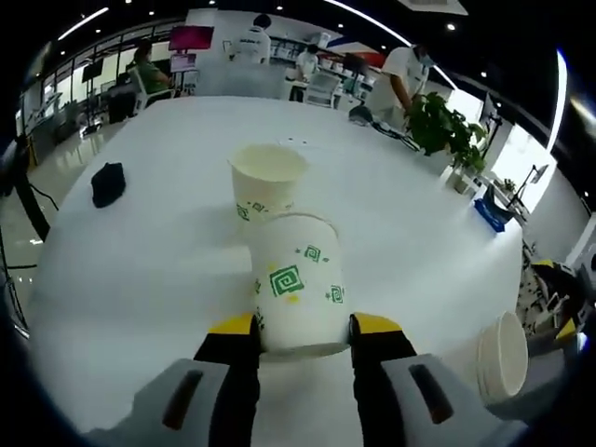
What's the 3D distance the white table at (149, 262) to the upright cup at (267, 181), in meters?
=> Somewhere around 0.148 m.
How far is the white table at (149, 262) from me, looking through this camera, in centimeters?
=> 15.3 cm from the camera.
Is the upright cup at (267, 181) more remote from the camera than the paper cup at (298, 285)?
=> yes
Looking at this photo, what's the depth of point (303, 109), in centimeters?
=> 76.6 cm, roughly.
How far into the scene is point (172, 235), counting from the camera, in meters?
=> Its depth is about 0.184 m.
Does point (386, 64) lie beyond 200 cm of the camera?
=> no
